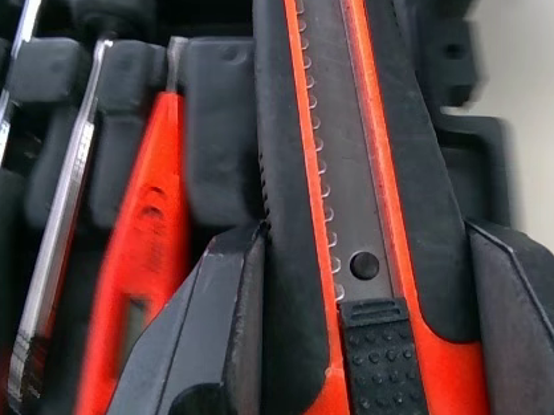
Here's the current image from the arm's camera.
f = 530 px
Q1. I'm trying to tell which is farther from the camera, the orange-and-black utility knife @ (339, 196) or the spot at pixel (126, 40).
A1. That would be the spot at pixel (126, 40).

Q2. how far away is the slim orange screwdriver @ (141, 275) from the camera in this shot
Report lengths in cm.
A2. Roughly 10.8 cm from the viewpoint.

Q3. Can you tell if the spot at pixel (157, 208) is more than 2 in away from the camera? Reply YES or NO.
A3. YES.

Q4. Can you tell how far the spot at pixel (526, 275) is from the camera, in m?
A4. Maybe 0.073 m.

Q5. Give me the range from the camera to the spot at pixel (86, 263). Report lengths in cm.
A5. Its depth is about 11.9 cm.

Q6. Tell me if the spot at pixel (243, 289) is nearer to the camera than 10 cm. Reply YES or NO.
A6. YES.

